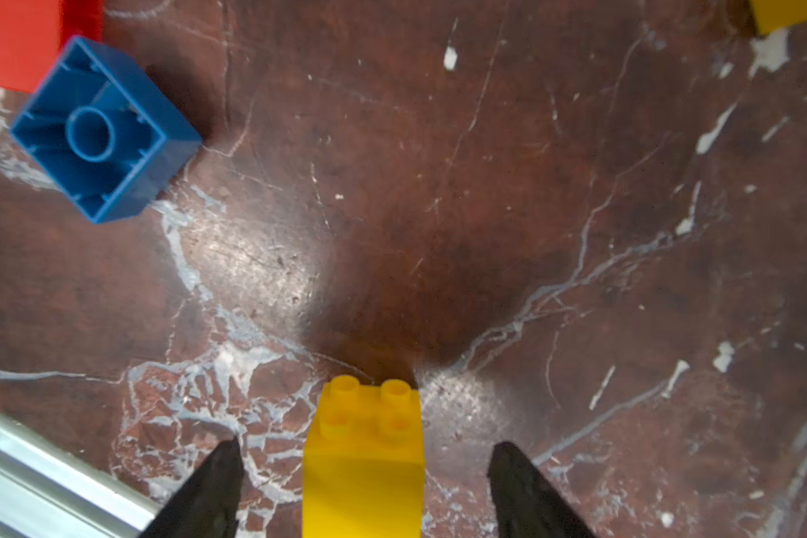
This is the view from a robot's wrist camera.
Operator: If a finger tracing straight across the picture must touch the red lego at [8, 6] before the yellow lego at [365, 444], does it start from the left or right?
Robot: left
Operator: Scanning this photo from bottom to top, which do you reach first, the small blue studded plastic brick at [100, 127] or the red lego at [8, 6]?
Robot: the small blue studded plastic brick
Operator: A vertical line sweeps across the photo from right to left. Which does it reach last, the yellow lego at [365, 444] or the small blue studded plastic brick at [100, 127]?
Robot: the small blue studded plastic brick
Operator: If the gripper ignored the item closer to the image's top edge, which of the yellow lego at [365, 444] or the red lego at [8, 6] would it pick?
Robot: the yellow lego
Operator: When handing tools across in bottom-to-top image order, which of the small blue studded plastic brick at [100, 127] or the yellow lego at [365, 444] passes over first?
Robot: the yellow lego
